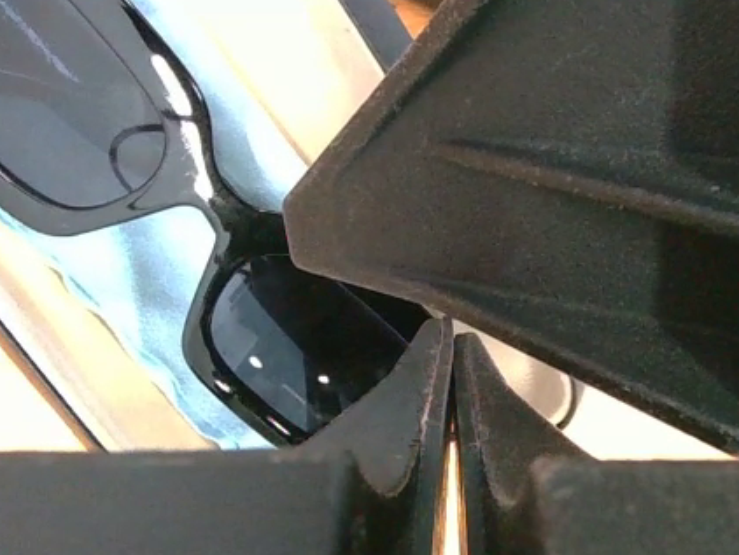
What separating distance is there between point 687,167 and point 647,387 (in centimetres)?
2.5

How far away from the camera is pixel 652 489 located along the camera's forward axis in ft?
0.107

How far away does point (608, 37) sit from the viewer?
65 millimetres

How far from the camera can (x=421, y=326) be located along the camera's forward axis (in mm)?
145

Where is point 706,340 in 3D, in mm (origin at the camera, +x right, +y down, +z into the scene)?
(38, 7, 73)

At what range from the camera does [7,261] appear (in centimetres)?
14.7

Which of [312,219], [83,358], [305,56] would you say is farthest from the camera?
[83,358]

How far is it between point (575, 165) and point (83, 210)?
10.3cm

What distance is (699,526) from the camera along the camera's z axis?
0.102ft

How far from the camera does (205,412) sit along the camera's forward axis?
156mm

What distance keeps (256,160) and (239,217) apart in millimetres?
12

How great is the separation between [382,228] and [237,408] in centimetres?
7.0

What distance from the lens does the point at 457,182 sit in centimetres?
8.5

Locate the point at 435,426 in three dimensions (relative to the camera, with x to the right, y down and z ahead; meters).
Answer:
(0.009, 0.020, 0.093)

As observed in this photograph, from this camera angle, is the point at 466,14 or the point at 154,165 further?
the point at 154,165

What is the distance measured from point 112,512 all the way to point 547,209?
5.9cm

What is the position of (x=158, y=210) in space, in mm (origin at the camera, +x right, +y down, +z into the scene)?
(-41, -13, 140)

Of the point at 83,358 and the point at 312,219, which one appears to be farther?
the point at 83,358

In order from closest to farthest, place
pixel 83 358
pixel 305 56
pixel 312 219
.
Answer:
pixel 312 219 → pixel 305 56 → pixel 83 358

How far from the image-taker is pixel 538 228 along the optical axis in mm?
81

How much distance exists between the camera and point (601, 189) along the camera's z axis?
0.229 feet

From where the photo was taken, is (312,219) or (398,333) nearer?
(312,219)
